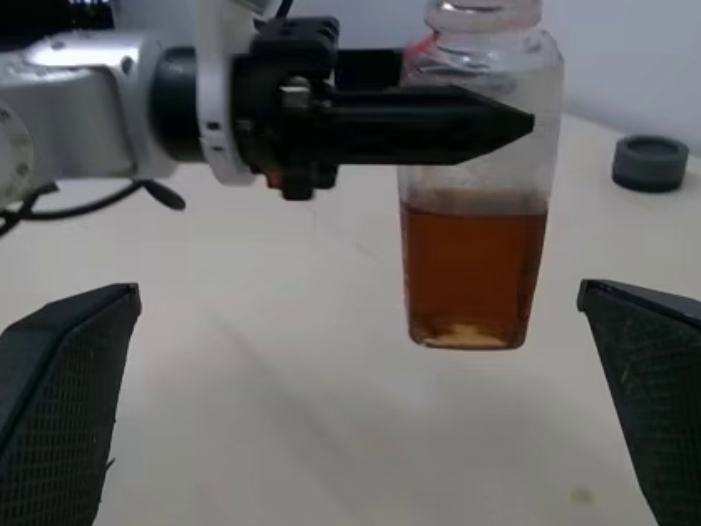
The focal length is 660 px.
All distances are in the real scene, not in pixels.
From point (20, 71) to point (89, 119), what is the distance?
0.033 metres

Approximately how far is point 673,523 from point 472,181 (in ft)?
0.608

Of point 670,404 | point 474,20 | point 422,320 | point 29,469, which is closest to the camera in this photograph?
point 29,469

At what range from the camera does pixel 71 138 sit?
0.847 feet

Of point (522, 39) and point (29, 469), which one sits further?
point (522, 39)

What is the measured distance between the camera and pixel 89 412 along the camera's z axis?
0.078m

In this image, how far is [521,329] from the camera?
1.026 feet

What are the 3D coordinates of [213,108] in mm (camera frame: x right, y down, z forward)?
(-52, -58, 245)

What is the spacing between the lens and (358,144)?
0.802 ft

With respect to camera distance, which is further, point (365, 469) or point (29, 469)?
point (365, 469)

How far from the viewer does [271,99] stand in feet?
0.793

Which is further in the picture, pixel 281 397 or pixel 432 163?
pixel 281 397

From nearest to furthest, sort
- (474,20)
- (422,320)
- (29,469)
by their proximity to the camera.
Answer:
(29,469) → (474,20) → (422,320)

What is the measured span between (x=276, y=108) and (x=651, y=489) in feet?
0.618

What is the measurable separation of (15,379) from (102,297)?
24 mm

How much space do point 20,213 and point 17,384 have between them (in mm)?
272

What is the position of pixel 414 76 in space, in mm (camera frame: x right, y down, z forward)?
(23, -69, 247)

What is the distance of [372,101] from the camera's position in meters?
0.240

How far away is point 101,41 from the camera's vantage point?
261mm

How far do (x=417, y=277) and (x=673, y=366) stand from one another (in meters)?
0.216

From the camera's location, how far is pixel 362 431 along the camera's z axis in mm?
387

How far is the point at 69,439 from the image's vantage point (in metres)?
0.072

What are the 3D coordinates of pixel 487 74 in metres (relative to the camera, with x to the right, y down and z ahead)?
(0.048, -0.066, 0.236)
